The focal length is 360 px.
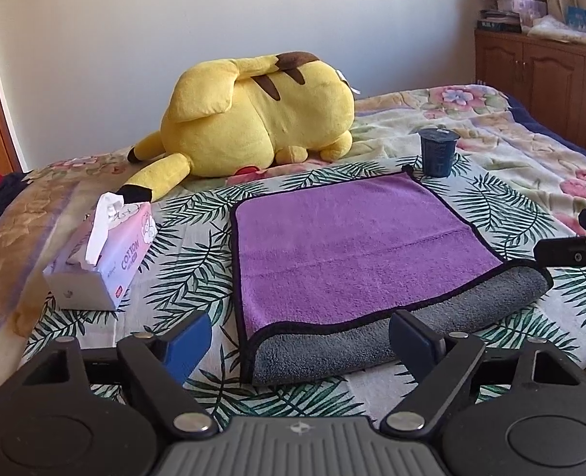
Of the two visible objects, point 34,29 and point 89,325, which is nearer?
point 89,325

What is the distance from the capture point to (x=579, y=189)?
0.496 meters

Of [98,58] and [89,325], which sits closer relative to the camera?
[89,325]

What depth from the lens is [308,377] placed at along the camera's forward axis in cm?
25.4

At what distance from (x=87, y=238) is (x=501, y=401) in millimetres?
378

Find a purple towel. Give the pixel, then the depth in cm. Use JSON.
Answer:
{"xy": [346, 246], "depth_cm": 39.9}

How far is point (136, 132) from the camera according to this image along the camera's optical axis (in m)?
1.565

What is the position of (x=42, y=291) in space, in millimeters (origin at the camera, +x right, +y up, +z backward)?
(-339, -74, -398)

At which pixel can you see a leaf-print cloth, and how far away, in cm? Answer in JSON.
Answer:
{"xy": [192, 246], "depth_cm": 44.2}

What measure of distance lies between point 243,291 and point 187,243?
0.137 meters

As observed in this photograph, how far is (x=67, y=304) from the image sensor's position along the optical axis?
0.348 metres

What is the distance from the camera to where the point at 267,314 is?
1.062 ft

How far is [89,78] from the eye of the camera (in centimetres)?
136.8

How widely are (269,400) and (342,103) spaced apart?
56.6 cm

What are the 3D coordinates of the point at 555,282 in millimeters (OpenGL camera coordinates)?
(279, -48, -308)

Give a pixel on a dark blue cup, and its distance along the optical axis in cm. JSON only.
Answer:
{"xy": [438, 152], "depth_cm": 51.3}

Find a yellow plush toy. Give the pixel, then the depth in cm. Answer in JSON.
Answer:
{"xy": [260, 124], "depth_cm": 64.0}

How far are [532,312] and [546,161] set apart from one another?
510 millimetres

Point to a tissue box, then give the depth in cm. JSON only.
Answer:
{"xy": [104, 255], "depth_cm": 34.4}

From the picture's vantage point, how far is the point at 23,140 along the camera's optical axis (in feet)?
4.684

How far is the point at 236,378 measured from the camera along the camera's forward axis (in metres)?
0.271

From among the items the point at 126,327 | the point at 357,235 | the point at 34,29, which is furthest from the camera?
the point at 34,29
